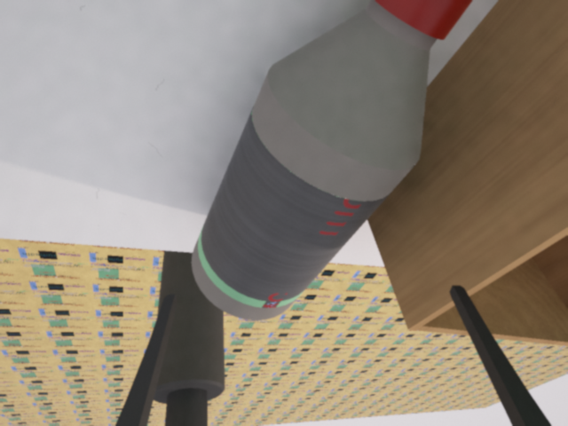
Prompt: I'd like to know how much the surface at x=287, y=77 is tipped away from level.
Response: 83°.

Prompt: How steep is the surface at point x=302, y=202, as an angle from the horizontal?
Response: 22°.

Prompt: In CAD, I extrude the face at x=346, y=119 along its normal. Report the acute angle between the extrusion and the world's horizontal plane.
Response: 48°.

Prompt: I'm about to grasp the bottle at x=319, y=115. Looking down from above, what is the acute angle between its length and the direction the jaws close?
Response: 65°.

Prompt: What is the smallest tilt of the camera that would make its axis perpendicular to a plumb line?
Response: 41°.

